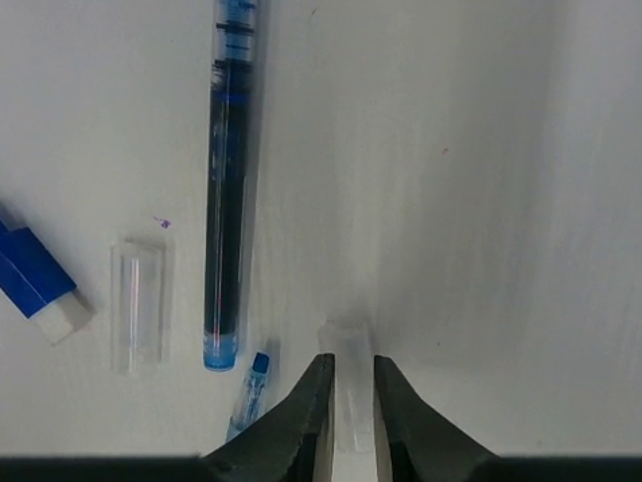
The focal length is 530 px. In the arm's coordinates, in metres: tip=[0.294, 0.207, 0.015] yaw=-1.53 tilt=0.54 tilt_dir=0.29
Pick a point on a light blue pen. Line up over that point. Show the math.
Light blue pen: at (251, 400)
Going straight down, the gripper lands at: (357, 356)
Gap right in the picture ≈ -0.033 m
Gap up in the picture ≈ -0.015 m
Picture right, in the arm's axes = (cos(yaw), sin(yaw)) = (cos(-1.53), sin(-1.53)) = (0.041, -0.999)
Picture up, in the arm's axes = (-sin(yaw), cos(yaw)) = (0.999, 0.041)
Move = gap right · picture right + gap up · picture up = -0.033 · (0.041, -0.999) + (-0.015) · (0.999, 0.041) = (-0.016, 0.032) m
New position = tip + move = (0.294, 0.207) + (-0.016, 0.032) = (0.278, 0.239) m
Distance to move = √((-0.016)² + 0.032²) = 0.036 m
Already lined up (within 0.02 m)? 0.036 ≥ 0.02, so no
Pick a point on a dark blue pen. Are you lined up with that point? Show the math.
Dark blue pen: at (221, 333)
Going straight down, the gripper lands at: (357, 356)
Gap right in the picture ≈ -0.039 m
Gap up in the picture ≈ 0.009 m
Picture right, in the arm's axes = (cos(yaw), sin(yaw)) = (cos(-1.53), sin(-1.53)) = (0.041, -0.999)
Picture up, in the arm's axes = (-sin(yaw), cos(yaw)) = (0.999, 0.041)
Move = gap right · picture right + gap up · picture up = -0.039 · (0.041, -0.999) + 0.009 · (0.999, 0.041) = (0.007, 0.039) m
New position = tip + move = (0.294, 0.207) + (0.007, 0.039) = (0.301, 0.246) m
Distance to move = √(0.007² + 0.039²) = 0.040 m
Lined up (within 0.02 m)? 0.040 ≥ 0.02, so no
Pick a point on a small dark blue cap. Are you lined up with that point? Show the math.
Small dark blue cap: at (14, 259)
Going straight down, the gripper lands at: (357, 356)
Gap right in the picture ≈ -0.096 m
Gap up in the picture ≈ 0.030 m
Picture right, in the arm's axes = (cos(yaw), sin(yaw)) = (cos(-1.53), sin(-1.53)) = (0.041, -0.999)
Picture up, in the arm's axes = (-sin(yaw), cos(yaw)) = (0.999, 0.041)
Move = gap right · picture right + gap up · picture up = -0.096 · (0.041, -0.999) + 0.030 · (0.999, 0.041) = (0.026, 0.097) m
New position = tip + move = (0.294, 0.207) + (0.026, 0.097) = (0.320, 0.304) m
Distance to move = √(0.026² + 0.097²) = 0.100 m
Lined up (within 0.02 m)? 0.100 ≥ 0.02, so no
